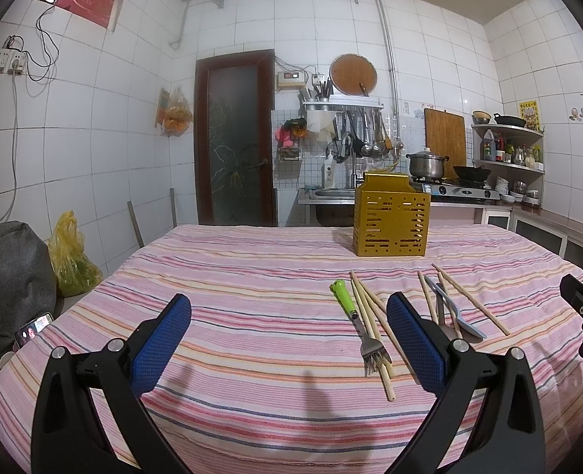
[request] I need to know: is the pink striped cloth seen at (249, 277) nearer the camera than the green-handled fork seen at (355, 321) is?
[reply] No
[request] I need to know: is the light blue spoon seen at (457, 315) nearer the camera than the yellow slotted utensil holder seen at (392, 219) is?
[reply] Yes
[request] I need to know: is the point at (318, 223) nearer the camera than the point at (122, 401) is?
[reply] No
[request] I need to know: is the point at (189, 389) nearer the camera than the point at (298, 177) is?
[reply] Yes
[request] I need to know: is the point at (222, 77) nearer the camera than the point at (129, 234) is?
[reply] No
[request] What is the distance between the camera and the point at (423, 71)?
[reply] 138.9 centimeters
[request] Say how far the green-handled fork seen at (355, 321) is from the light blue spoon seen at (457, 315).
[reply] 13.4 centimeters
